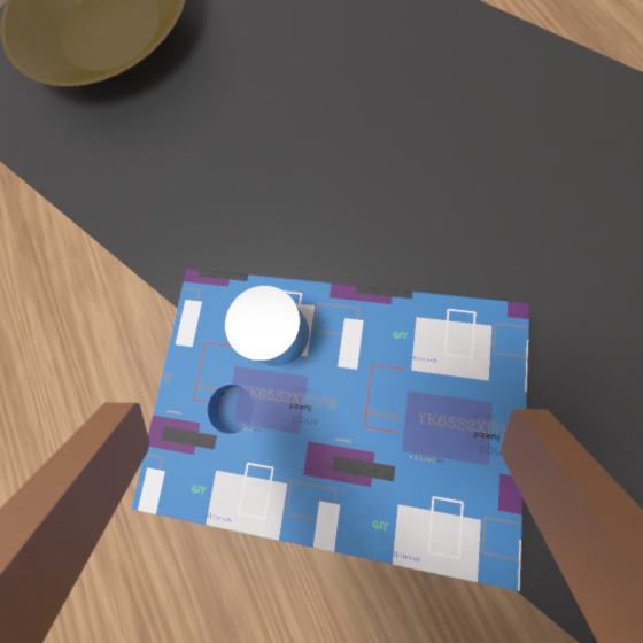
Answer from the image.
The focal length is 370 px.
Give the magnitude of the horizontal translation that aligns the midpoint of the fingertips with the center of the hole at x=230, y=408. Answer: Roughly 2.0 inches
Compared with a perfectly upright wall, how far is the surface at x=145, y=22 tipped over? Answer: Roughly 90°
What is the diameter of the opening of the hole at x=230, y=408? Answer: Roughly 0.8 inches
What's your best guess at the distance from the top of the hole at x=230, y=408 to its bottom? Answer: Roughly 0.5 inches
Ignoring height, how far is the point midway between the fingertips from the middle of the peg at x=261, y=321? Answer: Roughly 1.9 inches
